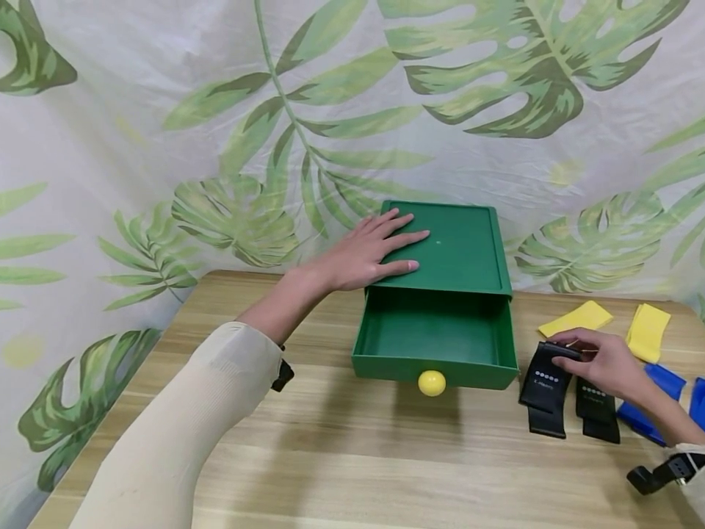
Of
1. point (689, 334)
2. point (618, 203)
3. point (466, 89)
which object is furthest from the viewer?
point (689, 334)

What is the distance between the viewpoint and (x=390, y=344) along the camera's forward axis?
1.493ft

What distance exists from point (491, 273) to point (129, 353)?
0.639m

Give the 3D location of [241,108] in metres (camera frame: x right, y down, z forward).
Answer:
(-0.134, -0.212, 0.461)

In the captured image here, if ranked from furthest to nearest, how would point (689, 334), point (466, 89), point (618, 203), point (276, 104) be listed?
1. point (689, 334)
2. point (618, 203)
3. point (276, 104)
4. point (466, 89)

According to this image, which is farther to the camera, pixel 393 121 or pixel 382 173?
pixel 382 173

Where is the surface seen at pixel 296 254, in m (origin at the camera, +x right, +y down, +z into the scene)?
(-0.105, -0.020, 0.705)

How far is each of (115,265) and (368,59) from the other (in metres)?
0.515

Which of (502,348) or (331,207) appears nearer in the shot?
(502,348)

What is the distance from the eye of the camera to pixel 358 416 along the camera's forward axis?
0.545 meters

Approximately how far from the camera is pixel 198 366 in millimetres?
347

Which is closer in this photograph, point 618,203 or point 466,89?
point 466,89

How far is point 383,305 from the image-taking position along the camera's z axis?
510 mm

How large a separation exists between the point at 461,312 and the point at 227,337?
1.000 feet

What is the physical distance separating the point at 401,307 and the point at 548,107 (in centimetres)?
34.5

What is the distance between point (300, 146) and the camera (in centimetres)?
51.1

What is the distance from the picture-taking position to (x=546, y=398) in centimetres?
51.8

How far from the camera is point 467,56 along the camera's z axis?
392 mm

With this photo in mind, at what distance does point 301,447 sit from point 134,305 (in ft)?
1.337

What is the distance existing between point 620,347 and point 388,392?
347 millimetres

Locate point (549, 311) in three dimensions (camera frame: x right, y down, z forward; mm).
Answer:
(374, 101, 634)

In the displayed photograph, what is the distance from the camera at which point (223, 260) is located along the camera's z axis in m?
0.786

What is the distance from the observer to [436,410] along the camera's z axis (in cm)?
53.7
